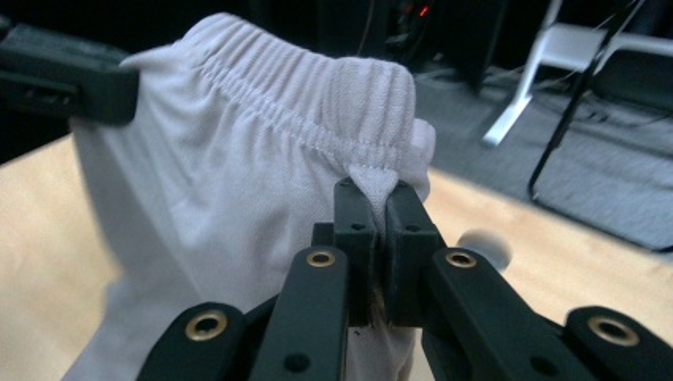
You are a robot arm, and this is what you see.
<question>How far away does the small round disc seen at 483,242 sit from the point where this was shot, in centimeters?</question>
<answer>34.3 cm</answer>
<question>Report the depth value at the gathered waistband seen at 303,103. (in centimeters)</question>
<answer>11.7 cm</answer>
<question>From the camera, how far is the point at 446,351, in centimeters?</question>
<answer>6.8 cm</answer>
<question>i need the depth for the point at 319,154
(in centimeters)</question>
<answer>11.2 cm</answer>
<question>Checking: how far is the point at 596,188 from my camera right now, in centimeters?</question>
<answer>132.3 cm</answer>
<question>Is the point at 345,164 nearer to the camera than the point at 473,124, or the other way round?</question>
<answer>the point at 345,164</answer>
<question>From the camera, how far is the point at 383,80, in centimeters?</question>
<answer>10.1 cm</answer>
